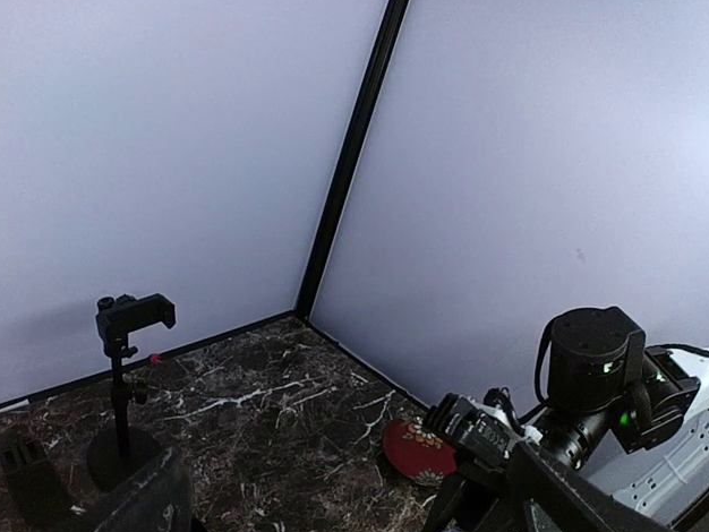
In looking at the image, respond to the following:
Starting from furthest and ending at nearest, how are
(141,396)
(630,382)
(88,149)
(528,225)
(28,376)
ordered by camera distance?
(528,225) > (28,376) > (88,149) > (141,396) > (630,382)

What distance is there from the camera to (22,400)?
1.395 feet

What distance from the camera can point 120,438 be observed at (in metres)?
0.39

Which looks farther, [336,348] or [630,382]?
[336,348]

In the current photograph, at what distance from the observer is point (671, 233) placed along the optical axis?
479mm

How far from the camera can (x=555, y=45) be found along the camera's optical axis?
1.758ft

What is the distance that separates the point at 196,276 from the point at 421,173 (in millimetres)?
465

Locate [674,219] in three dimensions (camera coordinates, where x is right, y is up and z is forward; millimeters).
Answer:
(513, 75, 473)

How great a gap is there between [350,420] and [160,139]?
21.51 inches

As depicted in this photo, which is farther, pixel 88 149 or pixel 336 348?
pixel 336 348

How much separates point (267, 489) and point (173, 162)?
489 millimetres

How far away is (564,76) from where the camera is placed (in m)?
0.54

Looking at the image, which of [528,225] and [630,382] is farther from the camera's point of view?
[528,225]

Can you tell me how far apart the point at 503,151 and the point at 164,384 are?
706 mm

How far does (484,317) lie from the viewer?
704mm

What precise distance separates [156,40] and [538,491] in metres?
0.56

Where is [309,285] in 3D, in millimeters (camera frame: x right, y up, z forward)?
(-107, -47, 928)

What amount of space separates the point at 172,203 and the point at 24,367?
14.01 inches

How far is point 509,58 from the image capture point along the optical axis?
593mm

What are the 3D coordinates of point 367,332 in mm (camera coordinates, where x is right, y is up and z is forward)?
(30, -150, 871)

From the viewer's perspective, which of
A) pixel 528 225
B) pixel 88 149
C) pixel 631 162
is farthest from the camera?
pixel 528 225

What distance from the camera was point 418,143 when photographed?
73.0cm

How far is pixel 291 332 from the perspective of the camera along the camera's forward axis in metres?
0.83
